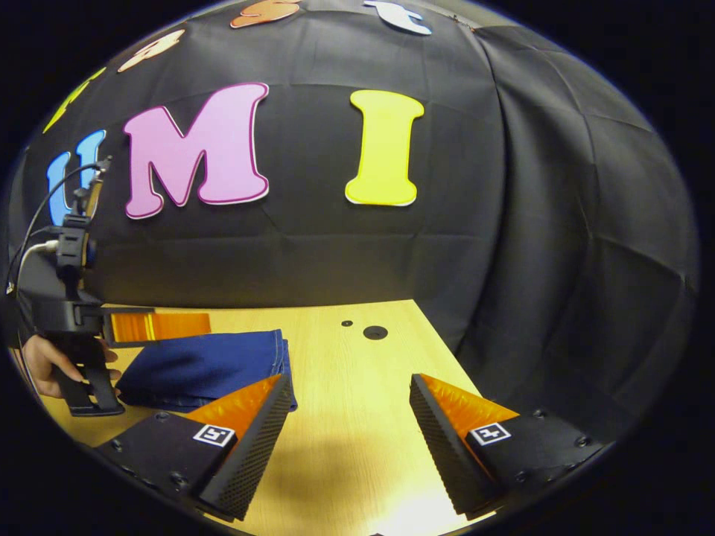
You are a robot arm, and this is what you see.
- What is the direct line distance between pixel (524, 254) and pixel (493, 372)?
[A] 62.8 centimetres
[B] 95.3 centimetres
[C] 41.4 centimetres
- C
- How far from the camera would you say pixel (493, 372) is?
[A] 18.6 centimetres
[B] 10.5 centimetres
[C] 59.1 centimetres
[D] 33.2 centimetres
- C
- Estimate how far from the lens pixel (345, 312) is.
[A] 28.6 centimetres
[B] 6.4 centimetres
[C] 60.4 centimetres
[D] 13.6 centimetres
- C
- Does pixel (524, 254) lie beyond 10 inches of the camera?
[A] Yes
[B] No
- A
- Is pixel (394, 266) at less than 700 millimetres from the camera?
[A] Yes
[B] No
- A
